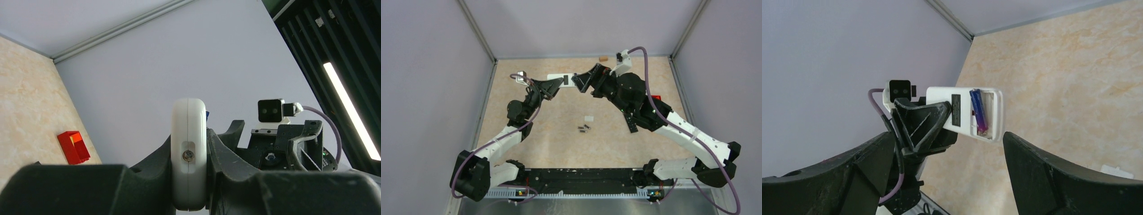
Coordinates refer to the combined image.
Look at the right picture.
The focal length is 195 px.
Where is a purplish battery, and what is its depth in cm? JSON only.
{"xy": [978, 111], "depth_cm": 19.1}
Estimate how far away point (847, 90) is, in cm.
63.7
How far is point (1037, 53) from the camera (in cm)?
61.8
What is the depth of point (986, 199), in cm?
54.6
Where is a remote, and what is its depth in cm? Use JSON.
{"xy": [962, 112], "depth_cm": 21.5}
